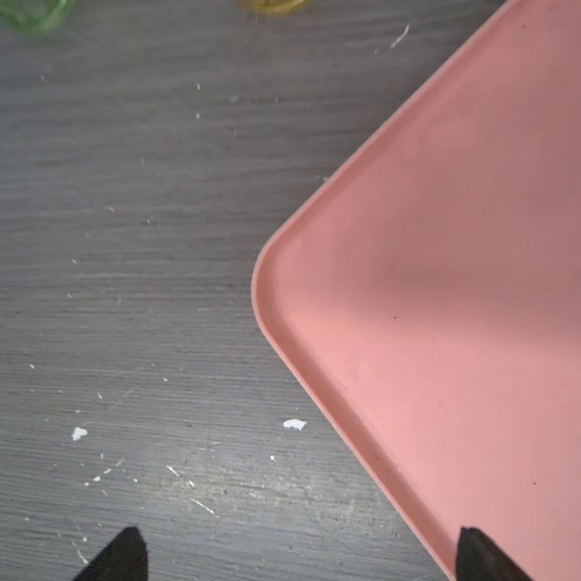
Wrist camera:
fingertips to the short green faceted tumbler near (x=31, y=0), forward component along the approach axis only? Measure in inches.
7.8 inches

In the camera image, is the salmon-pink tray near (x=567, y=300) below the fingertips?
no

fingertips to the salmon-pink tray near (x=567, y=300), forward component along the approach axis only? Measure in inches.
4.0 inches

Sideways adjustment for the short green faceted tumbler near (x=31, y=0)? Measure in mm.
left: 143 millimetres

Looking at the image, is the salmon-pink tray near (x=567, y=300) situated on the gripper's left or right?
right

